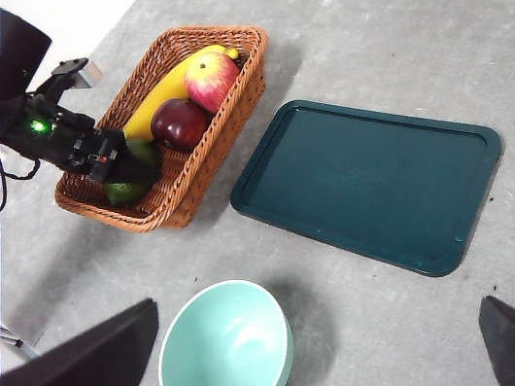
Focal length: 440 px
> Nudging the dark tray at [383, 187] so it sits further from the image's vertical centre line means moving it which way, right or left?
right
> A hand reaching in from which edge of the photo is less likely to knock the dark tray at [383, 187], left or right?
left
